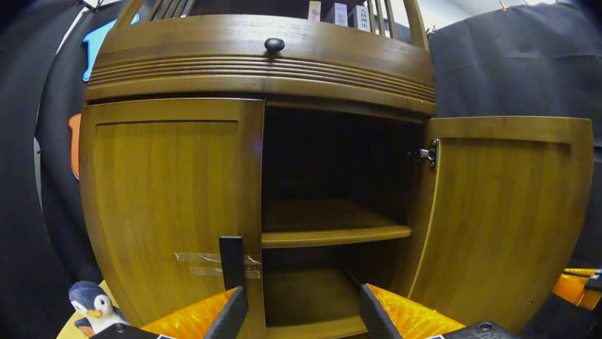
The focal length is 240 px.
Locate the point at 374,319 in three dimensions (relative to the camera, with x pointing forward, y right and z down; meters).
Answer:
(0.104, 0.041, 0.096)

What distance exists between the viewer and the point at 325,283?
57.0cm

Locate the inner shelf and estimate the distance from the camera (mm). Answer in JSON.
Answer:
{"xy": [326, 232], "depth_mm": 332}

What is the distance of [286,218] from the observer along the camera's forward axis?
0.406 metres

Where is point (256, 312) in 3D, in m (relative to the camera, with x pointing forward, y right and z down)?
(0.319, -0.077, 0.265)

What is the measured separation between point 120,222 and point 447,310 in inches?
19.79

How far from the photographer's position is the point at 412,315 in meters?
0.091

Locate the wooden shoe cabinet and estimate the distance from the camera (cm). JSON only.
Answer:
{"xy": [261, 58], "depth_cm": 27.7}

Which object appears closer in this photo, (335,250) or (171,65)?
(171,65)

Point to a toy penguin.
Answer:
(89, 306)

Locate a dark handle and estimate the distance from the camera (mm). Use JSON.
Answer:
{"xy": [231, 261], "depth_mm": 274}

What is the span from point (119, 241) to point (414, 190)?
47.5cm

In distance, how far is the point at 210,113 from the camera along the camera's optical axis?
269 mm

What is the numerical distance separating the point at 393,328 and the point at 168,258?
0.309m

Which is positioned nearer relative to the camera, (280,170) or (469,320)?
(469,320)

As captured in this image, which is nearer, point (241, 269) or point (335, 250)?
point (241, 269)

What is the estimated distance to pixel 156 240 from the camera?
0.270 meters

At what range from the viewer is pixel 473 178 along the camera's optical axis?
0.246 m

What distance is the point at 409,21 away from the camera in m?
0.381

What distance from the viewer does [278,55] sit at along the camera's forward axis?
0.282 metres

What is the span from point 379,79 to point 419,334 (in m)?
0.350
